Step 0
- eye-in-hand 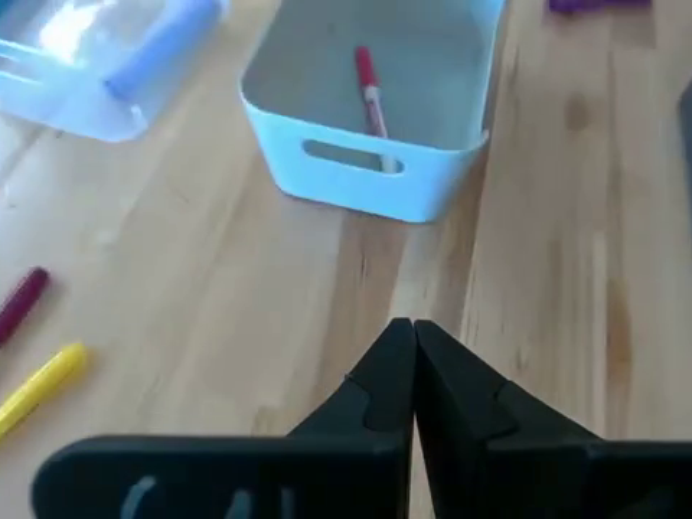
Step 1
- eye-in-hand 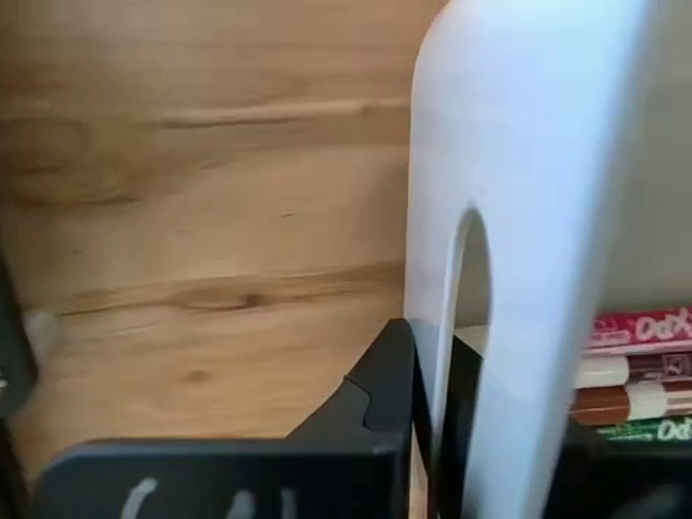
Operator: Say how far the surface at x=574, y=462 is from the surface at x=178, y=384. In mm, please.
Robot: Roughly 121 millimeters
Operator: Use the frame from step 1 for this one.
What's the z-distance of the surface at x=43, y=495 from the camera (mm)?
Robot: Roughly 37 millimeters
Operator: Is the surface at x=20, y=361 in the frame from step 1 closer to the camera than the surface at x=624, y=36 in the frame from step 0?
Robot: Yes
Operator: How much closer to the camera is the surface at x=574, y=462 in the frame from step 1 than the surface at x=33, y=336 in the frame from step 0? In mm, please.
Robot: 233 millimeters
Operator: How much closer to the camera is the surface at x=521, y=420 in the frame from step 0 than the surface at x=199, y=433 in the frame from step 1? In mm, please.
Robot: 81 millimeters
